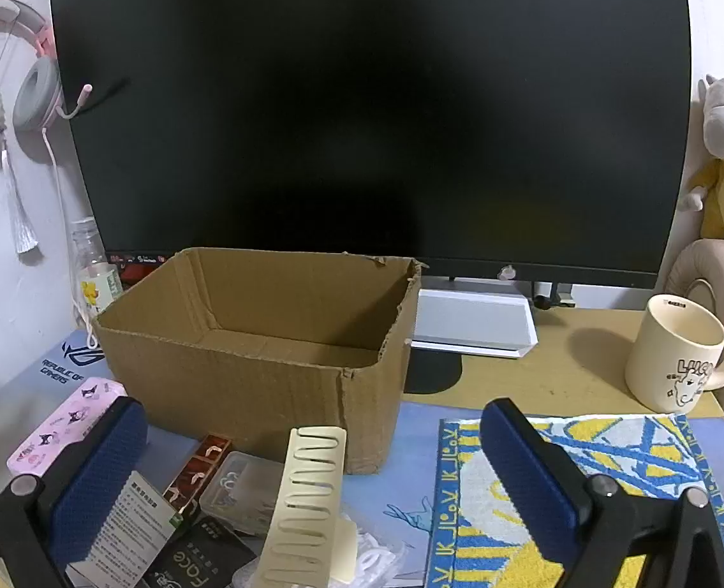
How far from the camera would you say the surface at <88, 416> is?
Maybe 0.206 m.
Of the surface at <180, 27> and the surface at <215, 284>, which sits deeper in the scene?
The surface at <215, 284> is further.
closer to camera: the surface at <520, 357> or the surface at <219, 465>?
The closer one is the surface at <219, 465>.
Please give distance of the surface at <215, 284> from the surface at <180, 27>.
They're about 0.256 m apart.
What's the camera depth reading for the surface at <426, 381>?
Estimated at 0.350 m.
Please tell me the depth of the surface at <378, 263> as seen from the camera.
About 0.332 m from the camera.
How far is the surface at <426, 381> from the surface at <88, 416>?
That's roughly 0.279 m.
